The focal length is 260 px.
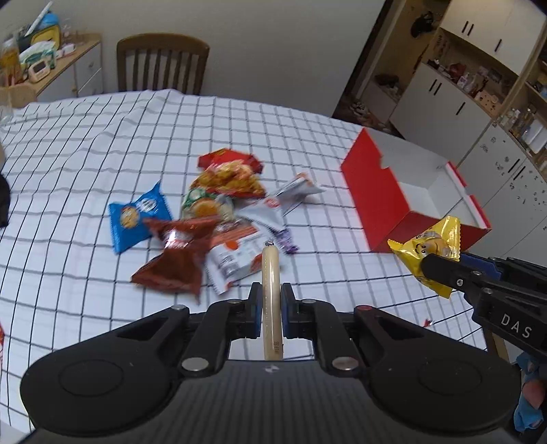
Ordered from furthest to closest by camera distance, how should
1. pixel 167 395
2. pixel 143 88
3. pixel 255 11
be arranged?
pixel 143 88
pixel 255 11
pixel 167 395

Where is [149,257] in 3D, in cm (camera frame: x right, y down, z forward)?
(-15.1, 3.7, 29.2)

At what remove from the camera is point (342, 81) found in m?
1.212

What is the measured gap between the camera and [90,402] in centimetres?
3.6

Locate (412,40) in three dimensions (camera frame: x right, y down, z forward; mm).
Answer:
(1700, -2237, 2083)

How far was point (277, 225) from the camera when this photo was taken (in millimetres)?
339

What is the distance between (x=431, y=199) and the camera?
55.5 centimetres

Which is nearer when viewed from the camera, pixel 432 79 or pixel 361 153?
pixel 361 153

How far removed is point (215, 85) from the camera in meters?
1.117

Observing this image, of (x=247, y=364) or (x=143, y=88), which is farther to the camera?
(x=143, y=88)

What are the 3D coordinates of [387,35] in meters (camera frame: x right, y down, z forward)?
(1.345, -2.203, 2.074)

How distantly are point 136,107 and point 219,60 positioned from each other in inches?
30.15

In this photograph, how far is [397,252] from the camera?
0.606 feet

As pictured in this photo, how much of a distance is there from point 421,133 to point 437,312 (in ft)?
7.388

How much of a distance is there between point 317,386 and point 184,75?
4.023 ft

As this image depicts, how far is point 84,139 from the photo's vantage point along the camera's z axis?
1.236 ft

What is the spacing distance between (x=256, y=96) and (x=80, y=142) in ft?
3.418

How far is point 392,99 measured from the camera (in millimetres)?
2304

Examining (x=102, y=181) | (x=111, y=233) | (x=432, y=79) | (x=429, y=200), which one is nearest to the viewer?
(x=111, y=233)

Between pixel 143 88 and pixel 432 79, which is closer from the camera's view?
pixel 143 88

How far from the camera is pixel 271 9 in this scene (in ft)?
2.726

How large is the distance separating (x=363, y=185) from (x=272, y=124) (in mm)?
255

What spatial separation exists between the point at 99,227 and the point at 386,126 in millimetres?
2843
